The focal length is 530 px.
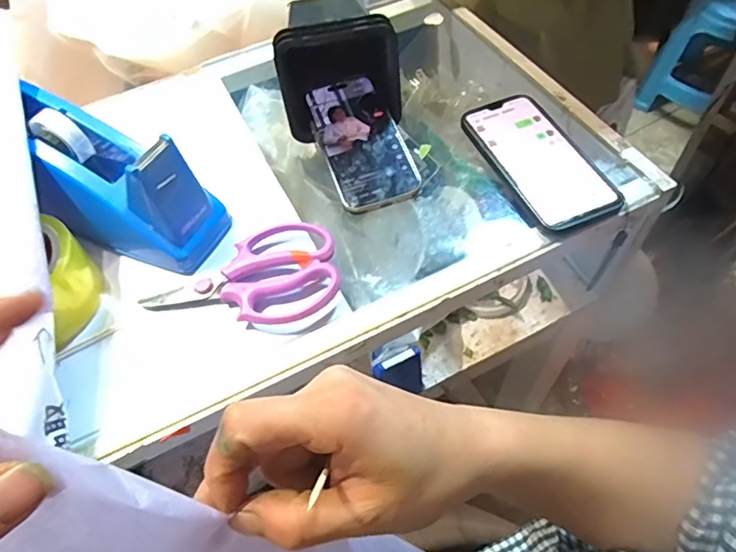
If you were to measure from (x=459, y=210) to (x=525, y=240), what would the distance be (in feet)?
0.41

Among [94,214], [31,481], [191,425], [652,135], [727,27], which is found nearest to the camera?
[31,481]

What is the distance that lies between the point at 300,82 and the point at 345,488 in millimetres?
409

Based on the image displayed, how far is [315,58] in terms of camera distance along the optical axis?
0.51m

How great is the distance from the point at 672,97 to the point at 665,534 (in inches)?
62.45

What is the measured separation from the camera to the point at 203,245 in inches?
17.20

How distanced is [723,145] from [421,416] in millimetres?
851

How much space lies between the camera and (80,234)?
44.4cm

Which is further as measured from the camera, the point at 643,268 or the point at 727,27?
the point at 727,27

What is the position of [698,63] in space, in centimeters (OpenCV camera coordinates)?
(109.0, -70.0, 173.6)

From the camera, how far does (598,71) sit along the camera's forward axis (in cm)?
74.6

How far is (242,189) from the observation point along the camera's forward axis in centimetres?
49.4

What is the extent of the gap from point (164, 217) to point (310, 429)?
0.27 m

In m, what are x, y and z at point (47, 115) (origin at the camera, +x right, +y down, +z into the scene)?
(-0.249, -0.124, 0.408)

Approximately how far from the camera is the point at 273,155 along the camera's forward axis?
56.4 cm

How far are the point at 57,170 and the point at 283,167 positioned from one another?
216mm

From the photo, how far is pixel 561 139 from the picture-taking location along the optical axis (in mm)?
473

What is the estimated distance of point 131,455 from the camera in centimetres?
35.7

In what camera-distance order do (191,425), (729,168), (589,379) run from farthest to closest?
1. (589,379)
2. (729,168)
3. (191,425)

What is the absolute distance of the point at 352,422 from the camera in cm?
19.7

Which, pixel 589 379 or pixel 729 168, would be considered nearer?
pixel 729 168

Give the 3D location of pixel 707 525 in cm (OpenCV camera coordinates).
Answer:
(17.9, 13.2, 27.8)

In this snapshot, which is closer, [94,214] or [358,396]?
[358,396]
